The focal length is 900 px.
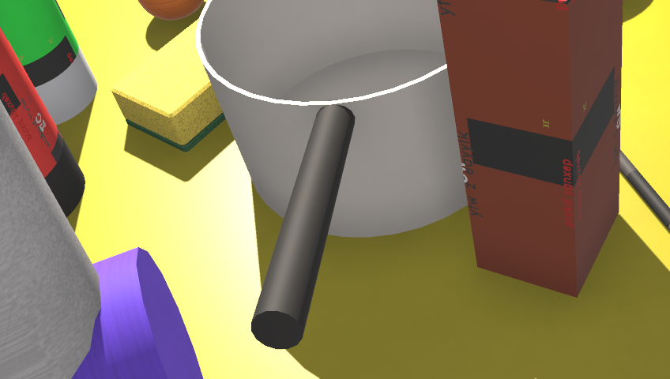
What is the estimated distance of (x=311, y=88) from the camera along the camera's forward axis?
69.3 cm

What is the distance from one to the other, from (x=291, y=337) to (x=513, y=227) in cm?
17.7

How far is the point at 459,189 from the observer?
22.30 inches

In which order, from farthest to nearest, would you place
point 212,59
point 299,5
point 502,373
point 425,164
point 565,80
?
point 299,5
point 212,59
point 425,164
point 502,373
point 565,80

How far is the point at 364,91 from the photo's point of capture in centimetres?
67.7

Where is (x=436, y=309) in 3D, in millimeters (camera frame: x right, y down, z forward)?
(59, 70, 528)

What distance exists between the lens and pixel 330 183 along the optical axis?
1.448 ft

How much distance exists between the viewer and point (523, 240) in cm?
50.1

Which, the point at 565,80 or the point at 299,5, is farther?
the point at 299,5

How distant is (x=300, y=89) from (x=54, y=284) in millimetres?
438

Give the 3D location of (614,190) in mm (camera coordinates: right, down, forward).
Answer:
(163, 1, 525)

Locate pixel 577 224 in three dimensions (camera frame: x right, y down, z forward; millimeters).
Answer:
(127, 18, 473)

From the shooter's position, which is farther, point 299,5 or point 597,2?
point 299,5

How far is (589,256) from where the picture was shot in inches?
20.14

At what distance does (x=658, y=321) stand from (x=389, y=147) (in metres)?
0.177

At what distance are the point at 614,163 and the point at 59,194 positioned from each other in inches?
14.87

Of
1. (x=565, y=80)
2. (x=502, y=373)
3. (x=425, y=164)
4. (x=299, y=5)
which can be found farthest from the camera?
(x=299, y=5)

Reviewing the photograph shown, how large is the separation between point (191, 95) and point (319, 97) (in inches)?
3.78

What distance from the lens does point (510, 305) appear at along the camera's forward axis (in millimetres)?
518

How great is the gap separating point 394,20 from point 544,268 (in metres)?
0.258

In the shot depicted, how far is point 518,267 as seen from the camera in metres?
0.520

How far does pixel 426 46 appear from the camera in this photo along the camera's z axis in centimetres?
69.4
